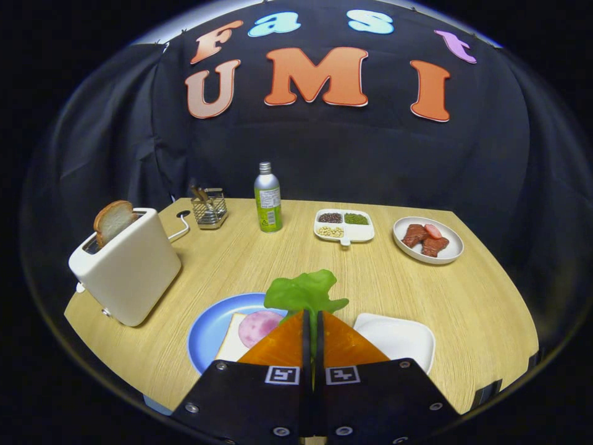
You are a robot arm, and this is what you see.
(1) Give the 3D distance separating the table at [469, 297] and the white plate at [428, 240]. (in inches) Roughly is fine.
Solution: 8 inches or so.
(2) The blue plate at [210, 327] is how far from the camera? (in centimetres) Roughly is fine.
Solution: Depth: 25 centimetres.
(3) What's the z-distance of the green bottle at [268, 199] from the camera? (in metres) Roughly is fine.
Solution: Maybe 0.49 metres.
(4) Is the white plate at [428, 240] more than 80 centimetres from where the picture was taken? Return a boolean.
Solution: False
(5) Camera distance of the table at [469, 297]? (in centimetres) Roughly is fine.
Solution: Its depth is about 26 centimetres.
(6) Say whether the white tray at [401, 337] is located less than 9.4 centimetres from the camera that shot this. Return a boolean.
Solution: False
